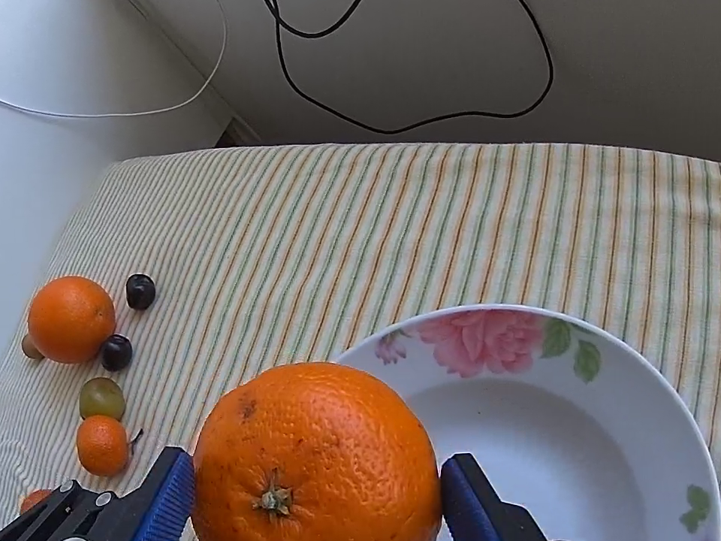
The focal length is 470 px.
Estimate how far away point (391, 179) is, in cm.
24.7
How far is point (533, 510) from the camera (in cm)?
14.9
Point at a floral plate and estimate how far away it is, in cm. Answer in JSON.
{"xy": [578, 433], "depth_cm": 14.2}
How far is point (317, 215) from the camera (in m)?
0.26
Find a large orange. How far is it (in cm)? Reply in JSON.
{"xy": [315, 467], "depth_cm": 10.2}
